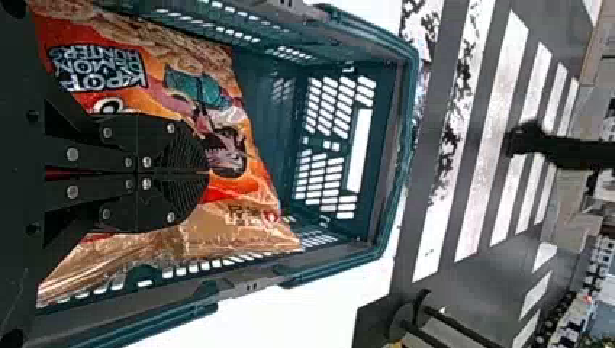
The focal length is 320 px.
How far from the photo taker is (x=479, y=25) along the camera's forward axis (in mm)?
2260

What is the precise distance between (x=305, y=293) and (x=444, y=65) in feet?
6.649

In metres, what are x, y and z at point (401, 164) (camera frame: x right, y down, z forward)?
(0.087, -0.007, 0.294)

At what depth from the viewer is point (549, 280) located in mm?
6914

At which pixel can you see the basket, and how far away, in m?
(395, 145), 0.295 m

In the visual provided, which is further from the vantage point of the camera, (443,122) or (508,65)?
(508,65)

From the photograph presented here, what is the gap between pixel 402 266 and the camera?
90.23 inches

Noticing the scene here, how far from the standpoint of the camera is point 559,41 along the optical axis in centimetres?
359.2

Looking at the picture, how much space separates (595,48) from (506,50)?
10.651ft

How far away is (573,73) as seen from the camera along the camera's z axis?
4379 mm

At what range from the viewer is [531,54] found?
121.88 inches

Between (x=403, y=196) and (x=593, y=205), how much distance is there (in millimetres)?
7845

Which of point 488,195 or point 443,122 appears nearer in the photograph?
point 443,122

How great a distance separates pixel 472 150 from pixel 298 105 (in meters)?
2.653

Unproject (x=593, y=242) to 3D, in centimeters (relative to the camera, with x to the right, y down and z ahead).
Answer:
(990.6, 244.1, 1079.2)

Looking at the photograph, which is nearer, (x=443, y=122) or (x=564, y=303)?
(x=443, y=122)

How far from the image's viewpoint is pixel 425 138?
211.5cm

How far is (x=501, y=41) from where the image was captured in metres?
2.562
